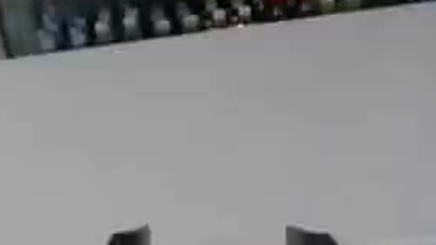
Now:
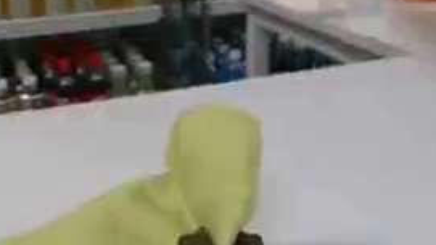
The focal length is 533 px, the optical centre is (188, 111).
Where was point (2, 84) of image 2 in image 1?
[220, 14]
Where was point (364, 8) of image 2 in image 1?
out of view
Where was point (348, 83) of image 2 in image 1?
out of view
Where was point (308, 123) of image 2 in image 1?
out of view
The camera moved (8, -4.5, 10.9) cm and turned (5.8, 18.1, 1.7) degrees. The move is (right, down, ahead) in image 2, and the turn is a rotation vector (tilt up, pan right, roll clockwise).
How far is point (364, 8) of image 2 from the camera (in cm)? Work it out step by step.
Same point in image 1: out of view, so can't triangulate
Depth ~ 98.8 cm
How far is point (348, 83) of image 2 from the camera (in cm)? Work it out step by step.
Same point in image 1: out of view, so can't triangulate
Depth ~ 63.0 cm
